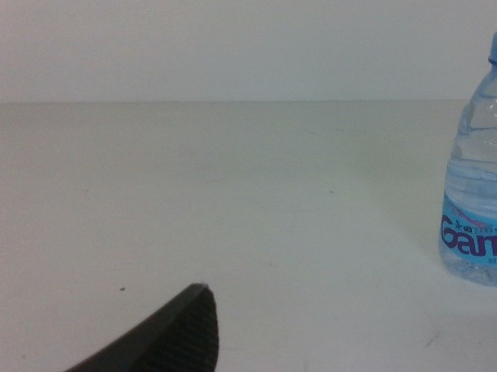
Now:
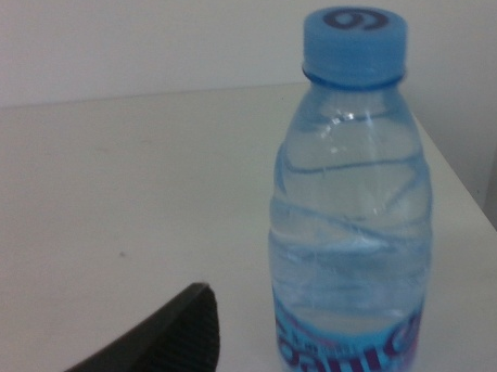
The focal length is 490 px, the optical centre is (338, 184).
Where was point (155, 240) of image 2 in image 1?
[351, 186]
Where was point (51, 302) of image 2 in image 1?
[292, 210]
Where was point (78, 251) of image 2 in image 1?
[304, 187]
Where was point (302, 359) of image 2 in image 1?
[459, 239]
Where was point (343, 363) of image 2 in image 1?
[487, 240]
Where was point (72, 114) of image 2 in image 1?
[286, 110]
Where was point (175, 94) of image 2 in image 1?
[354, 102]
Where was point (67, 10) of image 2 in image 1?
[294, 38]
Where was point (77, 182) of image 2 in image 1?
[296, 150]
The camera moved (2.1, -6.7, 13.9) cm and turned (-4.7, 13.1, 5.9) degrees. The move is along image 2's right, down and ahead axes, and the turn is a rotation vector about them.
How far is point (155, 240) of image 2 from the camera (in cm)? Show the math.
In image 1: (351, 186)
Lens distortion: small
Without the rotation = (351, 186) rotated by (4.7, -13.1, -5.9) degrees = (236, 150)
Shift in y = 150 − 240 = -90 px
Pixels from centre = 150 − 184 = -34 px
Depth = (focal length × move down − pixels from centre × move ahead) ÷ shift = (490 × (-6.7) − (-34) × 13.9) ÷ (-90) = (-3283 − (-472.6)) ÷ (-90) = -2810.4 ÷ (-90) = 31.2 cm
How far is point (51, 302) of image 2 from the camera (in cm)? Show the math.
In image 1: (292, 210)
Lens distortion: small
Without the rotation = (292, 210) rotated by (4.7, -13.1, -5.9) degrees = (176, 181)
Shift in x = 176 − 51 = 125 px
Pixels from centre = 176 − 338 = -162 px
Depth = (focal length × move right − pixels from centre × move ahead) ÷ shift = (490 × 2.1 − (-162) × 13.9) ÷ 125 = (1029 − (-2251.8)) ÷ 125 = 3280.8 ÷ 125 = 26.2 cm
